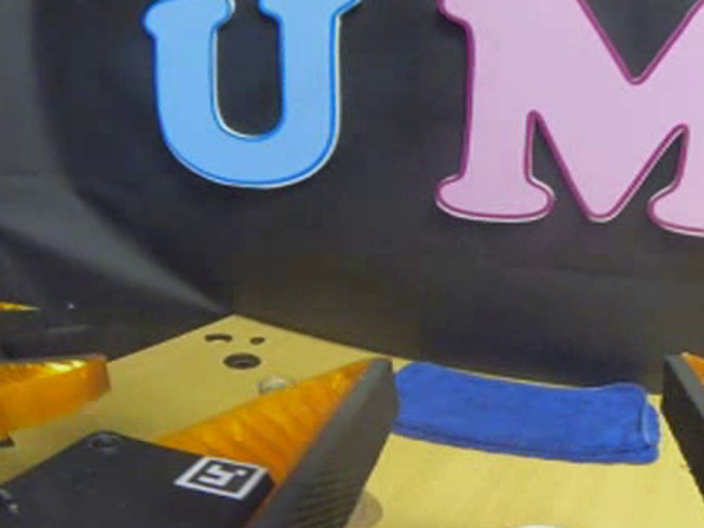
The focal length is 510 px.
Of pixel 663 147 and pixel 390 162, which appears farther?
pixel 390 162

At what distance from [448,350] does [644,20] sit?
477mm

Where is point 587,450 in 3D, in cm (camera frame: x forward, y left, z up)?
(50.9, -25.1, -25.9)

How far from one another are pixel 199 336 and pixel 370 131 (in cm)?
56.2

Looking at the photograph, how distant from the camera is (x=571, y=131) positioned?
0.41 meters

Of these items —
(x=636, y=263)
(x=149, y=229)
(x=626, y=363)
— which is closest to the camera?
(x=636, y=263)

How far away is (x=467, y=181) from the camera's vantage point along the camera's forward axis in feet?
1.60

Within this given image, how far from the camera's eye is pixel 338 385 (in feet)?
0.46

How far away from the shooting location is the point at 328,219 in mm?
604

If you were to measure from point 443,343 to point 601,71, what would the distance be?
40.3 cm

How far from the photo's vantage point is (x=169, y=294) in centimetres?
80.7

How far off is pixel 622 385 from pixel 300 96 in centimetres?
53.5

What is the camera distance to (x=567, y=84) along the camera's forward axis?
0.39 meters

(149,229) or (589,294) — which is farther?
(149,229)

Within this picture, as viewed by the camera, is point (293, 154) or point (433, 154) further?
point (293, 154)

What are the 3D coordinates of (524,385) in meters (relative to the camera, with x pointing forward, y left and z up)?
(0.596, -0.205, -0.178)

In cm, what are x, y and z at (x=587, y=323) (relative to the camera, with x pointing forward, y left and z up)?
(50.5, -25.0, -7.8)

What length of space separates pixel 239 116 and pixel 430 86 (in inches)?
10.81

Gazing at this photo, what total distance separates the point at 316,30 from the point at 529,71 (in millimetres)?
240

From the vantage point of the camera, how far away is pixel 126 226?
74.3cm

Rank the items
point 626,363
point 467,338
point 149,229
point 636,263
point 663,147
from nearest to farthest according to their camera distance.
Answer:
1. point 663,147
2. point 636,263
3. point 626,363
4. point 467,338
5. point 149,229

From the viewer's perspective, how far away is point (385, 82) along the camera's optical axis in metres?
0.48

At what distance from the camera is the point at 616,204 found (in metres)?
0.42
